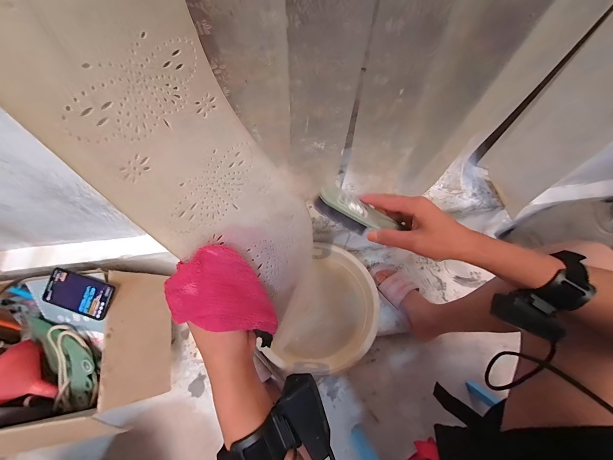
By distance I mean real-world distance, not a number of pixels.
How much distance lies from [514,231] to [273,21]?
91.3 centimetres

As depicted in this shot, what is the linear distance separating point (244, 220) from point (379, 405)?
0.691m

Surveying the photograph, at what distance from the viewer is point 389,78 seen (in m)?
0.451

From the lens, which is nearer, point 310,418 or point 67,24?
point 67,24

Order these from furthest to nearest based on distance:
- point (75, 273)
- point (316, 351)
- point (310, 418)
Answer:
point (316, 351) → point (75, 273) → point (310, 418)

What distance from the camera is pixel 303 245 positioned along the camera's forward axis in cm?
33.5

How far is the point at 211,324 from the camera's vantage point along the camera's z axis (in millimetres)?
210

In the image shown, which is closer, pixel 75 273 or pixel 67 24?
pixel 67 24

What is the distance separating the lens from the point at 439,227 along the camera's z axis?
0.992 feet

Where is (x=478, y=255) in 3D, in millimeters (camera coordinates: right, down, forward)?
(195, 28, 293)

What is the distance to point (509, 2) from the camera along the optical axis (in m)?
0.338

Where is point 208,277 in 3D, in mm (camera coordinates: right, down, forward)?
(-84, 41, 222)

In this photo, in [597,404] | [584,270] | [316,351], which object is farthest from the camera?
[316,351]

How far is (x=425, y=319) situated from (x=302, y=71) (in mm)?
637

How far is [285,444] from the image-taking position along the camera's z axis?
0.234 meters

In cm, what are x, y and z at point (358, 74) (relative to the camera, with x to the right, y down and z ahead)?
(8.4, -25.2, 42.1)

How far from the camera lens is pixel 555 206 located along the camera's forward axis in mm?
692

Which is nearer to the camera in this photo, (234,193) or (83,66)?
(83,66)

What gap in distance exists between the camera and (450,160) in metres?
0.566

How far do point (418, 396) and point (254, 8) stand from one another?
89.4 centimetres

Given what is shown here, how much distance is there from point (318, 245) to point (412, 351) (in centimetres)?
40.7

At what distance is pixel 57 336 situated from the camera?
1.827 feet

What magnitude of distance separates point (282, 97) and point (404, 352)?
0.732 meters
